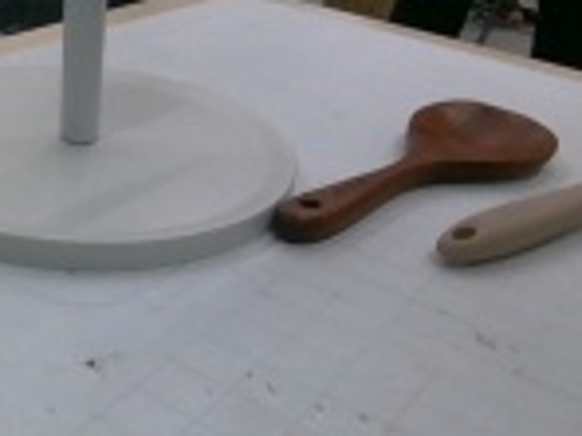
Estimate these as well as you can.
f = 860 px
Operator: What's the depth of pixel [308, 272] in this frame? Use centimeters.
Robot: 35.0 cm
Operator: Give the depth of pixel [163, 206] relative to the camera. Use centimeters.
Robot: 35.7 cm
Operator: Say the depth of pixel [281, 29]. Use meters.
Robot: 0.672 m
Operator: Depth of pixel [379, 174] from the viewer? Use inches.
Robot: 16.3 in
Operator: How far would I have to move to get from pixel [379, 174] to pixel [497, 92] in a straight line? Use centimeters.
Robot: 22.3 cm
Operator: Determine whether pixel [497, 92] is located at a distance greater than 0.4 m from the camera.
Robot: yes
